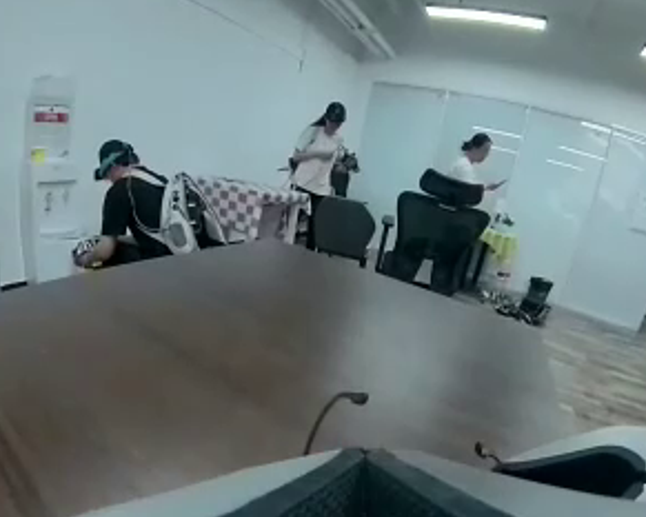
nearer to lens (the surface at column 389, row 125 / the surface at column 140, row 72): surface at column 140, row 72
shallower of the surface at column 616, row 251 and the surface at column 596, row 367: surface at column 596, row 367
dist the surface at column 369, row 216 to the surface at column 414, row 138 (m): 2.60
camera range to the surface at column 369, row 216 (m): 2.26
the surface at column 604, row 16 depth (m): 2.65
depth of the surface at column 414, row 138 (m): 4.31
